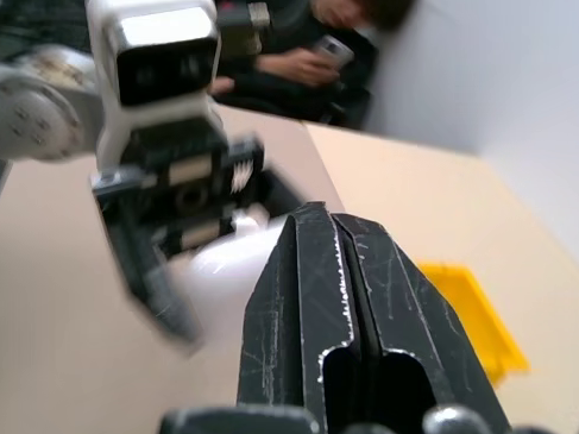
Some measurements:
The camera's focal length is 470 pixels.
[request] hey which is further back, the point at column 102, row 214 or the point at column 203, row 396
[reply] The point at column 203, row 396.
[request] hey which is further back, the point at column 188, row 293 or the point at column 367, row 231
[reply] The point at column 188, row 293.
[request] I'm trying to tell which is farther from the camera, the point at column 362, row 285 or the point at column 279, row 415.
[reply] The point at column 362, row 285.
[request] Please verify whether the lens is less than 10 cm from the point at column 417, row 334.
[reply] Yes.
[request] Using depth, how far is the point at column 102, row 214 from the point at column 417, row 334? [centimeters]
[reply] 16.1 cm.
